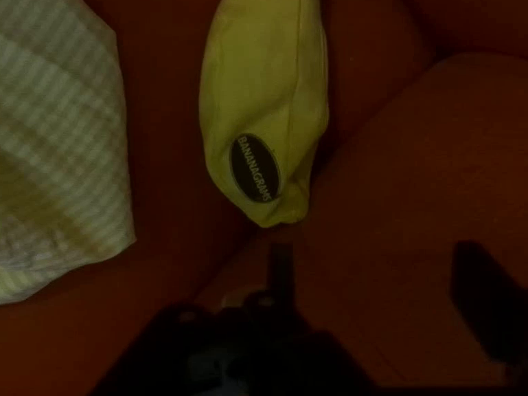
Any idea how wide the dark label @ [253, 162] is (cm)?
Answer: 3.0
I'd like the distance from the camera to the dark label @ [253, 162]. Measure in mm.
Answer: 348
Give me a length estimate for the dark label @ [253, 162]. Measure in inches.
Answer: 2.0
